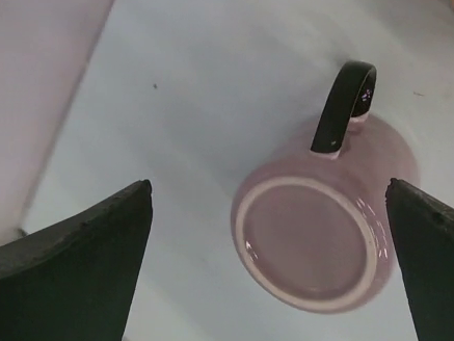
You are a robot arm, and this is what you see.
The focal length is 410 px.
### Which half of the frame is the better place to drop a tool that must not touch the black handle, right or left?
left

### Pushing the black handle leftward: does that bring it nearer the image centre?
yes

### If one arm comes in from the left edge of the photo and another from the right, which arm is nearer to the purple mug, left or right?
right

